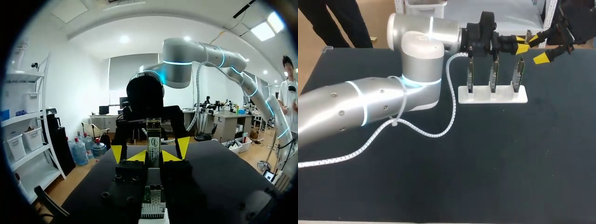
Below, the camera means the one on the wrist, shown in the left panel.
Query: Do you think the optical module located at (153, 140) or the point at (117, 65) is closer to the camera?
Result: The optical module located at (153, 140), I think.
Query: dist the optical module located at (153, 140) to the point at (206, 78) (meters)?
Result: approx 3.227m
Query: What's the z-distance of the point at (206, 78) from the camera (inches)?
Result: I'd estimate 102.9in.
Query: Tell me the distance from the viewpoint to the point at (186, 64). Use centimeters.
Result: It's roughly 26.0cm from the lens.
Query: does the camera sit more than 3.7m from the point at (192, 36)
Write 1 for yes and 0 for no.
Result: 0
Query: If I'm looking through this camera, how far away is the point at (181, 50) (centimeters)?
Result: Around 23.1cm.
